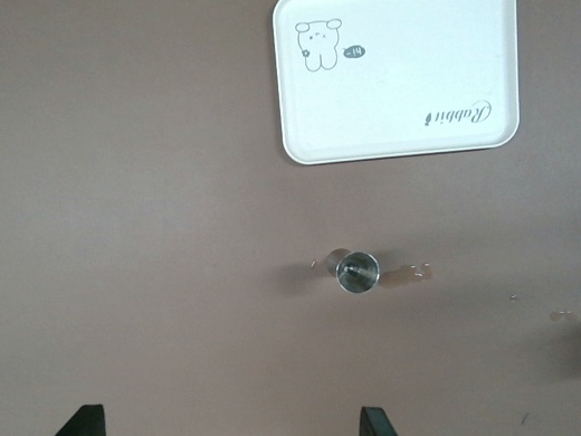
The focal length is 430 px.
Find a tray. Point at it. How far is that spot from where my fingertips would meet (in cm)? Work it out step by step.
Where the fingertips would meet: at (232, 432), depth ≈ 16.4 cm
Tray: at (396, 119), depth ≈ 57.3 cm
Forward = object depth - fingertip depth = 57.3 - 16.4 = 40.9 cm
Right of the fingertips ≈ 19.2 cm
Down from the fingertips ≈ -26.1 cm
Straight-line distance = √(forward² + right² + down²) = √(40.9² + 19.2² + (-26.1)²) = 52.2 cm
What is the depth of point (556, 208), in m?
0.58
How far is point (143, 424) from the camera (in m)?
0.63
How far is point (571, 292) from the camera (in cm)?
59.1
